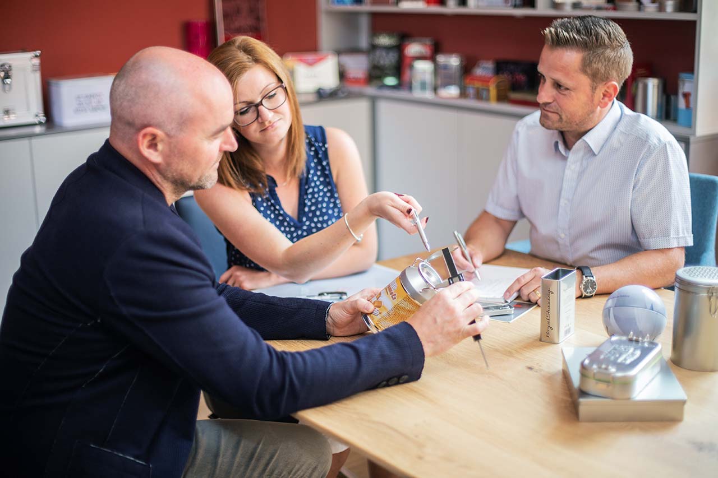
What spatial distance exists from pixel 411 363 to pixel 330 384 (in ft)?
0.53

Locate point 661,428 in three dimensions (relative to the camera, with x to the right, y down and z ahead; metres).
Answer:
(0.49, 0.31, 1.29)

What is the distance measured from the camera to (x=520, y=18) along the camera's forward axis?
387cm

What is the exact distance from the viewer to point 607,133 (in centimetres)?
217

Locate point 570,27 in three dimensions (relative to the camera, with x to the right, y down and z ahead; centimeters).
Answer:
(57, -57, 214)

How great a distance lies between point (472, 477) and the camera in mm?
1184

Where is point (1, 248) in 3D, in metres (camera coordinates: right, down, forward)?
(-1.53, 0.04, 3.41)

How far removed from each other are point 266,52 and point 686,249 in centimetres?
130

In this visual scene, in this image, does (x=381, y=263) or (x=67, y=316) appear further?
(x=381, y=263)

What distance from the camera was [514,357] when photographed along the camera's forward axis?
5.17 ft

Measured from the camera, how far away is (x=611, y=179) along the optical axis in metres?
2.14

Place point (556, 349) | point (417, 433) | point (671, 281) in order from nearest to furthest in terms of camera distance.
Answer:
point (417, 433), point (556, 349), point (671, 281)

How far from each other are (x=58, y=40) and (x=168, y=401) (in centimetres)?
294

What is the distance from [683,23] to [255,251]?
2.12m

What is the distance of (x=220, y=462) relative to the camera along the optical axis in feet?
5.28

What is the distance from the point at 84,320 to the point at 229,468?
46 cm

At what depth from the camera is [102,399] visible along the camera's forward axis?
138 centimetres

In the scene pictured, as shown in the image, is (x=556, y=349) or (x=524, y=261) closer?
(x=556, y=349)

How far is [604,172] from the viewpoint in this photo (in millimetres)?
2154

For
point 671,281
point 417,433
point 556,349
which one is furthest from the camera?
point 671,281

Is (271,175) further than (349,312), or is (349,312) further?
(271,175)

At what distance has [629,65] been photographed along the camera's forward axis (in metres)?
2.20

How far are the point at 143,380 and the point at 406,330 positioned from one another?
1.59 ft
